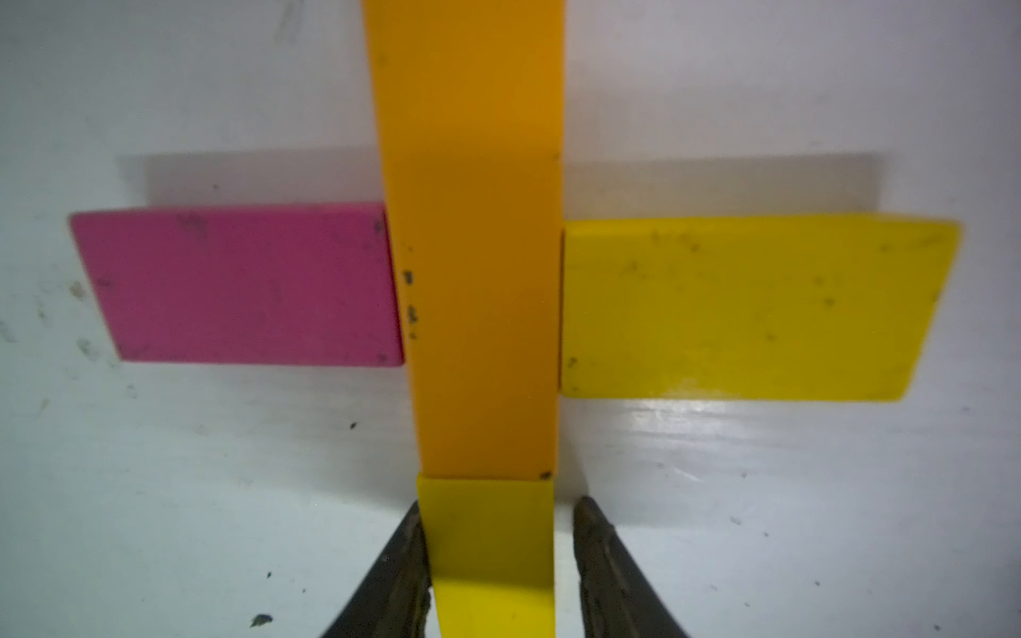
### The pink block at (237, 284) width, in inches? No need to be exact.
1 in.

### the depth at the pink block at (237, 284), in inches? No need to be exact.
3 in.

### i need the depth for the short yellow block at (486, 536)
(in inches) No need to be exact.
3 in.

